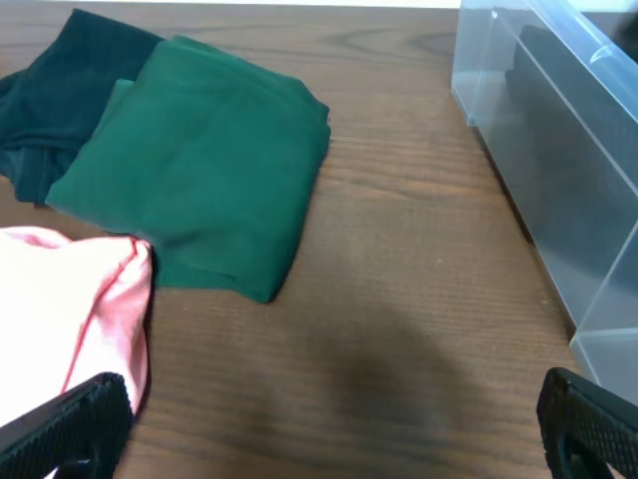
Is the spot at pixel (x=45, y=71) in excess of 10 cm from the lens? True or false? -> True
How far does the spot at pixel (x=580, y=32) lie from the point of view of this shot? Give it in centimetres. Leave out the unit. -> 18.8
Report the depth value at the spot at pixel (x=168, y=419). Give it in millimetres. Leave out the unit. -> 213
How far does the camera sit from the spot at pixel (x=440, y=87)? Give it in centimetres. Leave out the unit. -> 40.9
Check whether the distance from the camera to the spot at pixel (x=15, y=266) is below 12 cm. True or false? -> False
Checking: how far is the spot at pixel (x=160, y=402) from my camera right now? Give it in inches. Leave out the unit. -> 8.6
